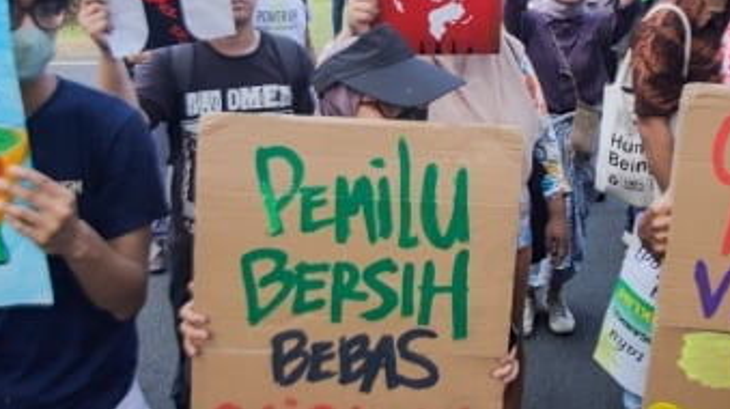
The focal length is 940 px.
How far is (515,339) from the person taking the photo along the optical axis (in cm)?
221

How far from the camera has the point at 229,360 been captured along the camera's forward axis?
1.81 metres

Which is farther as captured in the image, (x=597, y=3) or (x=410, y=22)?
(x=597, y=3)

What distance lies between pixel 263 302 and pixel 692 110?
858mm

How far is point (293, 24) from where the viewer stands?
15.3 feet

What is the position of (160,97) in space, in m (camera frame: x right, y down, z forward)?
(-0.62, -0.33, 2.92)

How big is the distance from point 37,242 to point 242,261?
0.35 metres

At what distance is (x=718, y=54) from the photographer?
8.70 feet

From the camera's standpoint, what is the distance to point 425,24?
2.61 meters

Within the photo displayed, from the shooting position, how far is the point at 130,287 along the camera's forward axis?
6.28 ft

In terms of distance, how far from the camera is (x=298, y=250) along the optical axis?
1.76m

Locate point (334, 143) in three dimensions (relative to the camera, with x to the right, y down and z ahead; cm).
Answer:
(-5, -11, 171)

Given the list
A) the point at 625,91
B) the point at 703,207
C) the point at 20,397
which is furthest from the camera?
the point at 625,91

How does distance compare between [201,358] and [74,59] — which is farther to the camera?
[74,59]

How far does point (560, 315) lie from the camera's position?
14.0 feet

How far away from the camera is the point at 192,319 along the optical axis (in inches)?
70.6

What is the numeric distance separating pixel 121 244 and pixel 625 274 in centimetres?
134

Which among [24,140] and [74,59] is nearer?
[24,140]

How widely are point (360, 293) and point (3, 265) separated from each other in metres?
0.64

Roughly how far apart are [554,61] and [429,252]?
2487mm

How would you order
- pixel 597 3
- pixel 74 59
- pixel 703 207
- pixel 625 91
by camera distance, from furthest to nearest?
pixel 74 59, pixel 597 3, pixel 625 91, pixel 703 207

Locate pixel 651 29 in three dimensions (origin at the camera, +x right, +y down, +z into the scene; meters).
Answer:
(0.83, -0.51, 2.64)

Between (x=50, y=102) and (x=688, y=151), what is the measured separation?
1242mm
